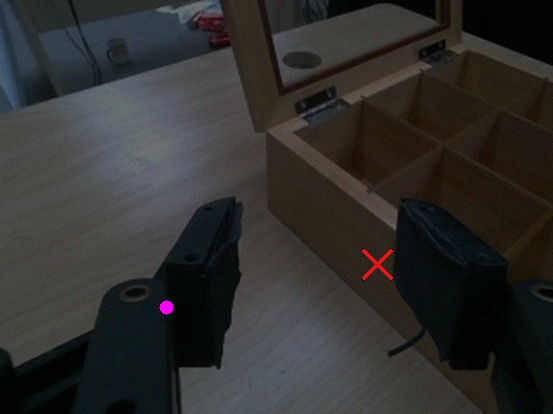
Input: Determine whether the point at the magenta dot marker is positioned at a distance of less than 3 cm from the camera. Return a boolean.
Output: False
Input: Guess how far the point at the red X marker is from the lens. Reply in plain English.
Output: The point at the red X marker appears at a camera distance of 20.9 cm.
